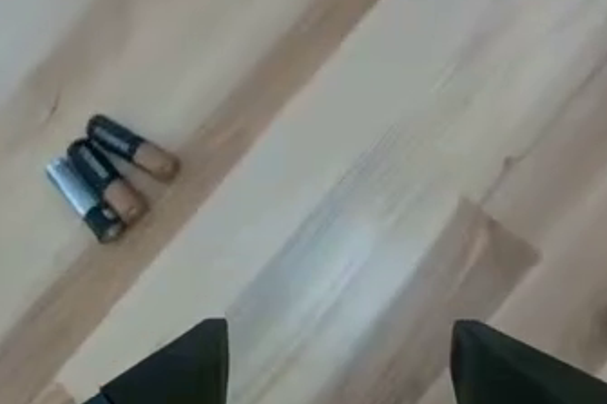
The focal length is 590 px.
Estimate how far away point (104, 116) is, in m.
0.292
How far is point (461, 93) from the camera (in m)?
0.265
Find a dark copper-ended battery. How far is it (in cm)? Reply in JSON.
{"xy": [111, 136], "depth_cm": 28.8}
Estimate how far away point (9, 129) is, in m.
0.319
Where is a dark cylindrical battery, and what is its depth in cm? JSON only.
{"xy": [98, 216], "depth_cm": 28.2}
